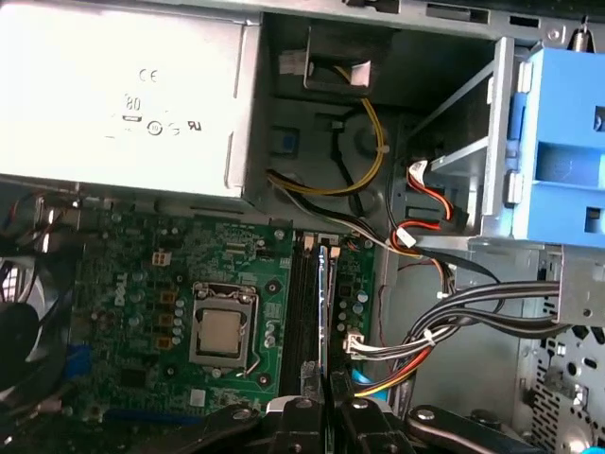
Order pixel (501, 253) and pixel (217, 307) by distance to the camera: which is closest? Pixel (501, 253)
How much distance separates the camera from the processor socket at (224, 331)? Around 29.6 cm
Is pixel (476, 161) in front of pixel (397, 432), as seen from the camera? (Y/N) N
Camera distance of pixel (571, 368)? Around 28.2 cm
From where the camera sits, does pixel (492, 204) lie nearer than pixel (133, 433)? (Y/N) Y
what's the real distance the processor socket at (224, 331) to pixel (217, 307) Around 1.9 cm
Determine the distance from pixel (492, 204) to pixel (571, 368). Around 21.0 cm
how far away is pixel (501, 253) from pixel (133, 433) Around 29.2 cm
